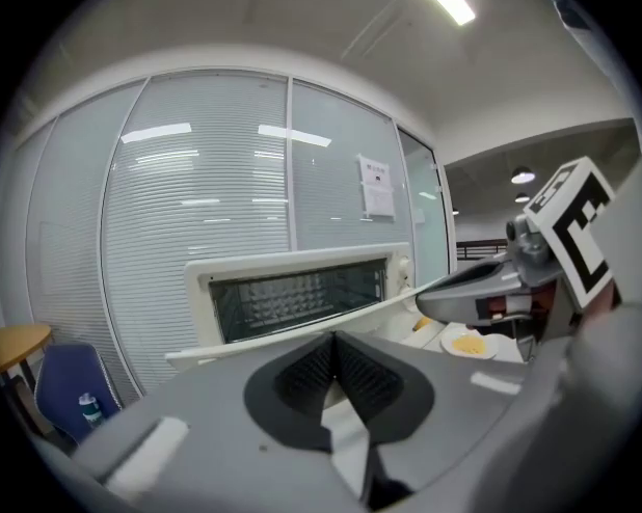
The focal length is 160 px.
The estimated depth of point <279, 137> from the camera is 78.2 centimetres.
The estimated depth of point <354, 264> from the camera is 27.9 centimetres.
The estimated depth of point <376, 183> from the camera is 106.9 centimetres.
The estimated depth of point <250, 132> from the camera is 71.0 centimetres.
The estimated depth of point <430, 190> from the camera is 154.4 centimetres.
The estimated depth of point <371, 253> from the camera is 27.9 centimetres.
